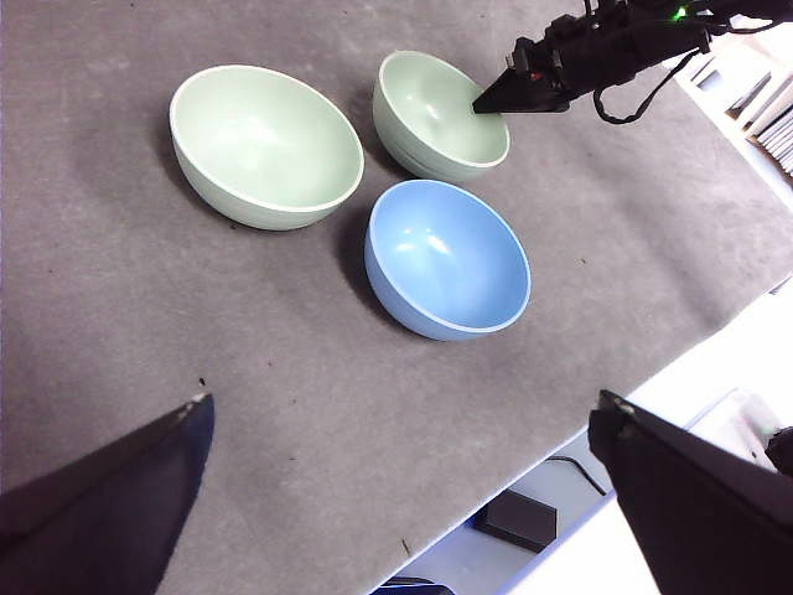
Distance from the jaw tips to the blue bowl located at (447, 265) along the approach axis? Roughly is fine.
0.34m forward.

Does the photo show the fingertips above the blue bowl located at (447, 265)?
No.

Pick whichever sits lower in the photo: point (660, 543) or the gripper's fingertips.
In the photo, point (660, 543) appears lower than the gripper's fingertips.

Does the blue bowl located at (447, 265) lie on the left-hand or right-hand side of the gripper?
From what I can see, right.

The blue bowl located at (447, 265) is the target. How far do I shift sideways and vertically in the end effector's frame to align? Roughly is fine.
The gripper should go 0.04m right and 0.07m down.

